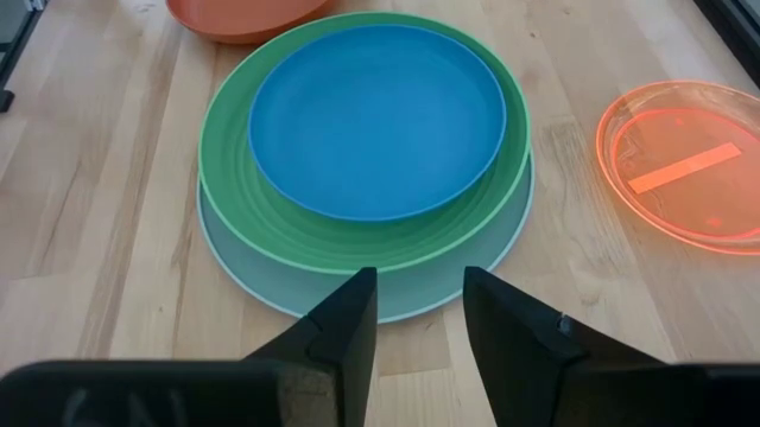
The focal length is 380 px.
To reach the green plate located at (321, 243), the orange plate located at (679, 128) would have to move horizontally in the image, toward the left.
The green plate located at (321, 243) is the target; the vertical direction the orange plate located at (679, 128) needs to travel in the image is down.
